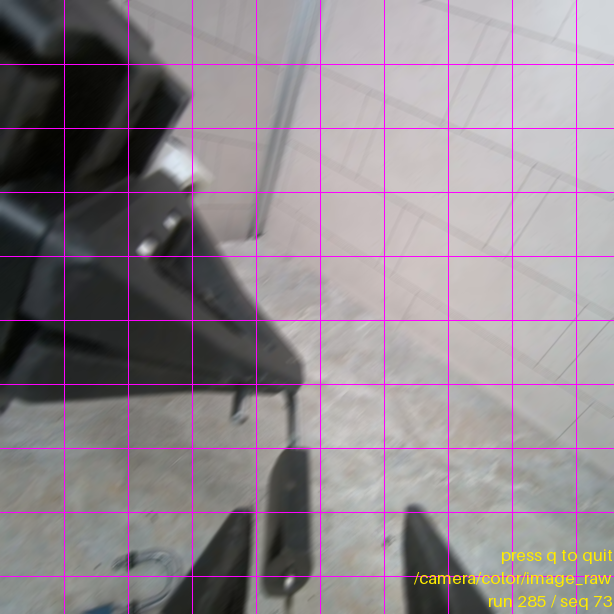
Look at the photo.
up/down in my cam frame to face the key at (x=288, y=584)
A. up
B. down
B.
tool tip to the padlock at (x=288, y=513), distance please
0.8 centimetres
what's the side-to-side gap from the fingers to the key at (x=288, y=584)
Left 0.7 centimetres
